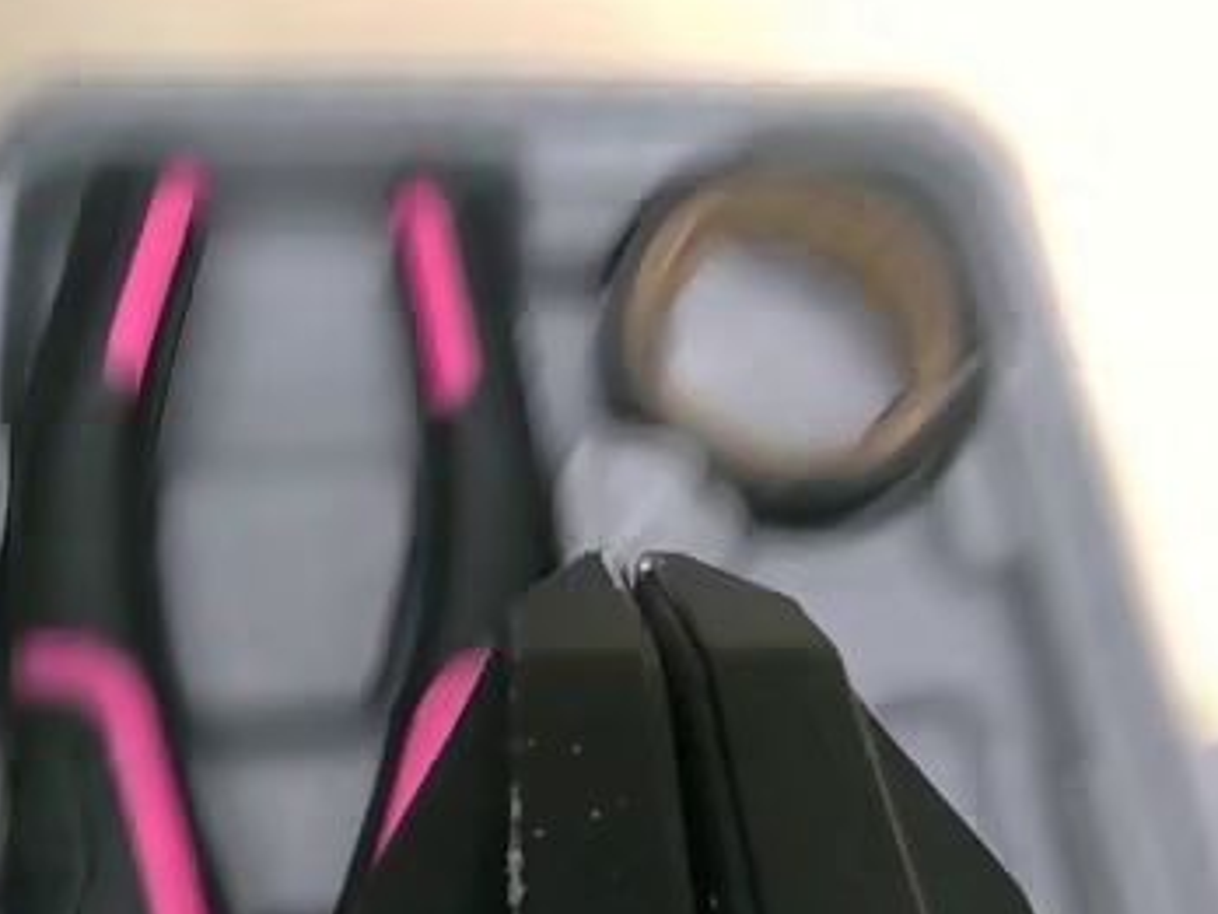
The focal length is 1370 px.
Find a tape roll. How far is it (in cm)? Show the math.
Position in the image: (866, 232)
Endpoints: (600, 343), (981, 343)
Apparent span = 981 − 600 = 381 px
Physical span ≈ 4.3 cm
Distance from the camera = focal length × physical span ÷ apparent span = 1370 × 4.3 ÷ 381 = 15.5 cm
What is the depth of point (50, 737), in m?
0.12
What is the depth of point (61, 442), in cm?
12.9
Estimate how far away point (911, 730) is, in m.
0.14
